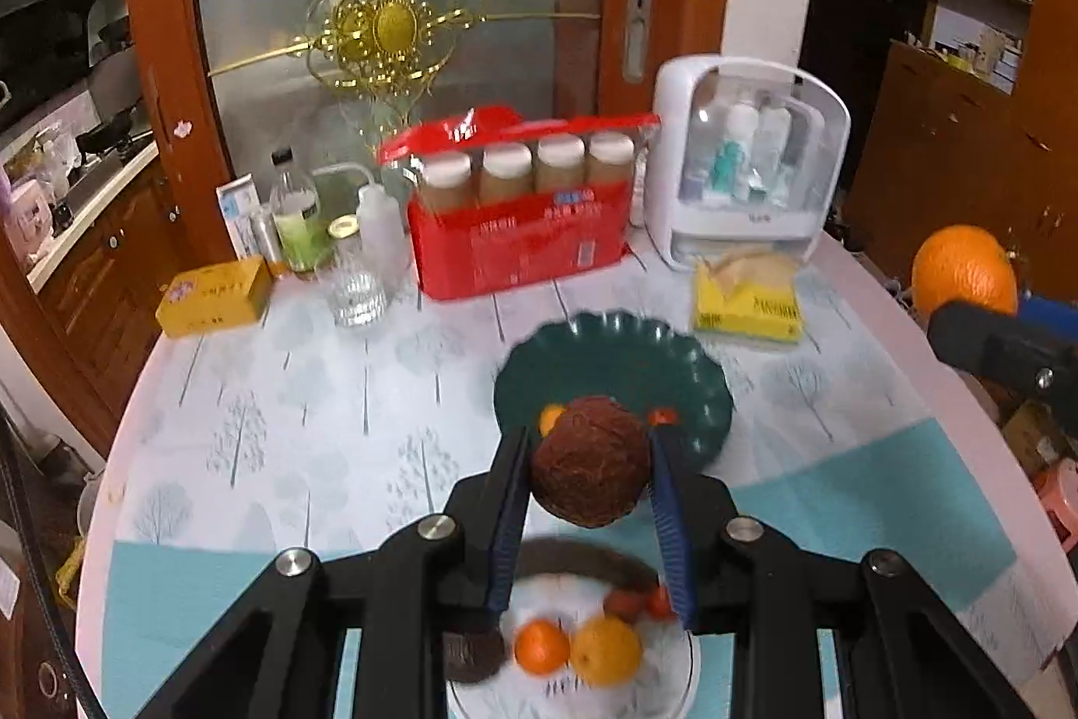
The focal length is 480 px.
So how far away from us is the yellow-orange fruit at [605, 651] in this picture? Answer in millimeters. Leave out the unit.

272

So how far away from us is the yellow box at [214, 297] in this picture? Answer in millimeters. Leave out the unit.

525

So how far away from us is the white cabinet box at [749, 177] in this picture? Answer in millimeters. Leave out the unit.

607

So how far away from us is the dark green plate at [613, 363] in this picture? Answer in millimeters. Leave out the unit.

531

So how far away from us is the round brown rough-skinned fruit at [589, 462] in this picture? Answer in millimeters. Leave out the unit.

104

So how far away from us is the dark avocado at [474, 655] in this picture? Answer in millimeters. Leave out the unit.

263

